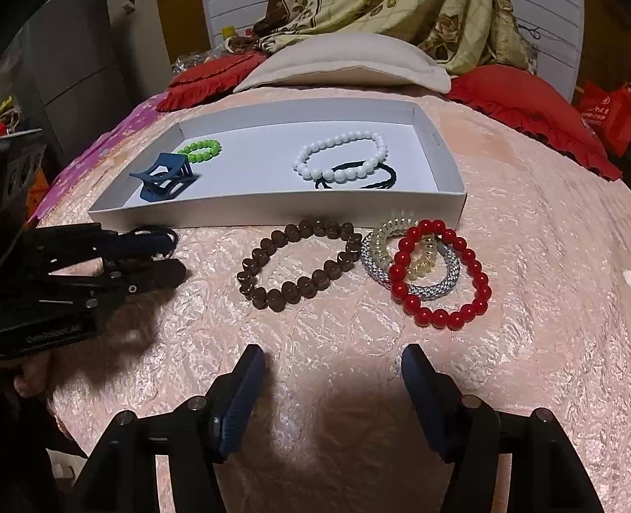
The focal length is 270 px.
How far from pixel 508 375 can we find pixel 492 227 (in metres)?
0.112

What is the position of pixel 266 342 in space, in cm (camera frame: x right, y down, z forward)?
(-2.5, 4.3, 12.8)

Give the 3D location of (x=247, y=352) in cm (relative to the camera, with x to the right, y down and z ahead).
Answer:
(-3.0, 4.1, 10.6)

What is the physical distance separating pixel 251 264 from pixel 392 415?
11.4 cm

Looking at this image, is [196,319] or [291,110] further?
[291,110]

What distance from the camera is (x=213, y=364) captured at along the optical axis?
0.122m

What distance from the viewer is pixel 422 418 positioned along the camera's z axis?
0.250 ft

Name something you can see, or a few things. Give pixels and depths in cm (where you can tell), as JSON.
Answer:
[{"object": "coil tie", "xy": [406, 245]}, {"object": "bed", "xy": [520, 234], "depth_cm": 15.9}, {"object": "brown bracelet", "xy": [298, 262]}, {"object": "hair tie", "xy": [392, 176]}]

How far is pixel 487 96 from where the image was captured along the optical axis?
0.347 metres

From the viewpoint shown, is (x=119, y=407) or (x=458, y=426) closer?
(x=458, y=426)

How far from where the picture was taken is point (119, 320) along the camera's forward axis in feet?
0.476

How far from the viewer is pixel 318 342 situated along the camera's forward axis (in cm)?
12.6

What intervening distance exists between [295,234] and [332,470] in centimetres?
13.6

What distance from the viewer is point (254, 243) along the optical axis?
17.6 centimetres

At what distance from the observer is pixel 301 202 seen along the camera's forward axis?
6.51 inches

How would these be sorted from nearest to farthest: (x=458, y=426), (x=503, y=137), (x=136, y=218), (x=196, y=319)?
(x=458, y=426), (x=196, y=319), (x=136, y=218), (x=503, y=137)

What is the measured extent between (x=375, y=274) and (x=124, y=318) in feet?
0.554

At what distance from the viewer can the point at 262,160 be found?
0.823 ft
